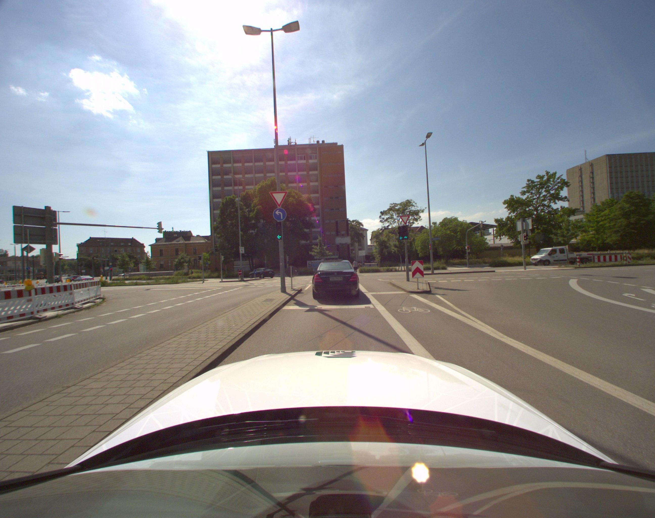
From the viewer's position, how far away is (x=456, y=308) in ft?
23.2

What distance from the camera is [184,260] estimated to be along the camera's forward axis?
48.9 metres

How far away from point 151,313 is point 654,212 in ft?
231

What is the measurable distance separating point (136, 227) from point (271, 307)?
2162 cm

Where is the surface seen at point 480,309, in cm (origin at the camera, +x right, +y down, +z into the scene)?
(413, 144, 685)

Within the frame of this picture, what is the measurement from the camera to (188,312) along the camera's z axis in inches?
311

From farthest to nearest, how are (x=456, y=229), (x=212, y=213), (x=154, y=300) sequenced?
(x=212, y=213), (x=456, y=229), (x=154, y=300)

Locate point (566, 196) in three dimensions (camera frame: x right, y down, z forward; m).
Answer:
(38.16, -9.75, 39.87)

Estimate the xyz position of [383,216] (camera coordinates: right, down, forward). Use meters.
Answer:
(14.04, -10.96, 66.15)

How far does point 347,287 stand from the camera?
8.65 meters

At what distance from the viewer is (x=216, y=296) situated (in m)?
12.1

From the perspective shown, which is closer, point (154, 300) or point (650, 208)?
point (154, 300)

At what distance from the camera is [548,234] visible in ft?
125

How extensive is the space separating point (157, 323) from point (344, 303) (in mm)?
5384

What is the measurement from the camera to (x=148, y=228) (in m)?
23.2

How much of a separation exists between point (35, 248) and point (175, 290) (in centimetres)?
911

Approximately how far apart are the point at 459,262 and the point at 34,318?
46376 millimetres

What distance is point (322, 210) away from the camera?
253 feet

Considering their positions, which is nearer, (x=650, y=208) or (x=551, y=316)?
(x=551, y=316)

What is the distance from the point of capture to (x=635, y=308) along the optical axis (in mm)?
6399

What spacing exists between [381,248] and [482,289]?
2522 inches

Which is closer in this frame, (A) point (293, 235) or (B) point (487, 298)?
(B) point (487, 298)

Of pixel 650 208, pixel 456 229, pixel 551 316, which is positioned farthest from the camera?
pixel 650 208
